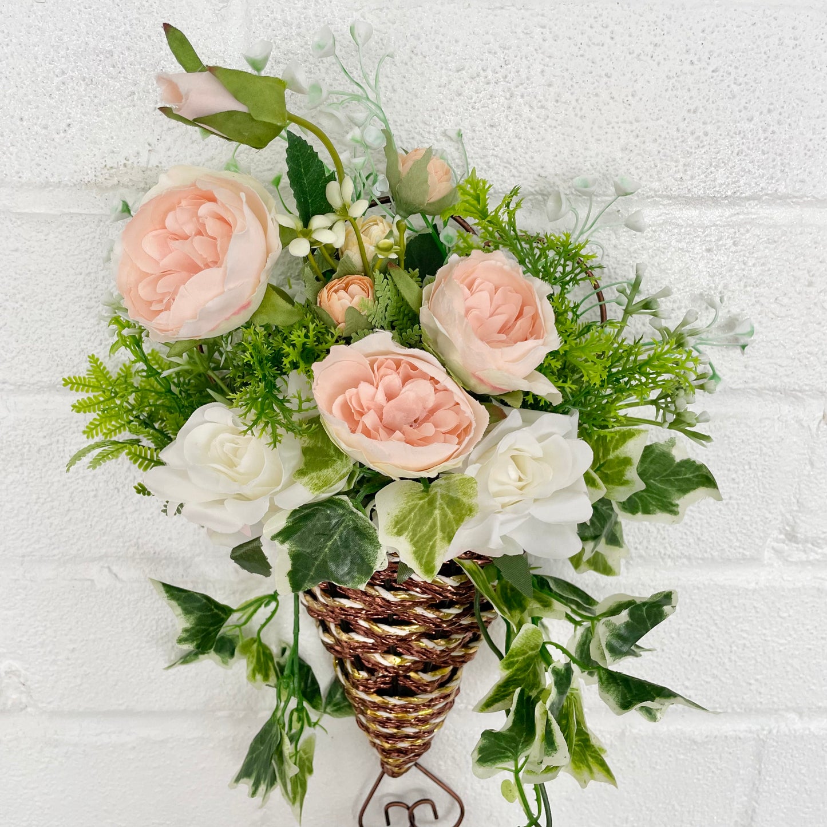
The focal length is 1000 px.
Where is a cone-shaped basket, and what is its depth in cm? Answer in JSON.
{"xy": [400, 653], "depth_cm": 49.3}
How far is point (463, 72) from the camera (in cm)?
51.0
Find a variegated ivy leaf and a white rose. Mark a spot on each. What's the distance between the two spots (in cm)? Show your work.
Variegated ivy leaf: at (323, 546), depth ≈ 42.3 cm
White rose: at (228, 475), depth ≈ 41.7 cm
Offset in the image plane ≈ 4.9 cm
Depth offset = 42.3 − 41.7 = 0.6 cm
Distance = √(offset in the image plane² + depth offset²) = √(4.9² + 0.6²) = 4.9 cm
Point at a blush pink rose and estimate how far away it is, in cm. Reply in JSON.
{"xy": [197, 254], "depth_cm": 40.2}
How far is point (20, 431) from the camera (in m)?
0.55
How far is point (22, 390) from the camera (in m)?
0.55
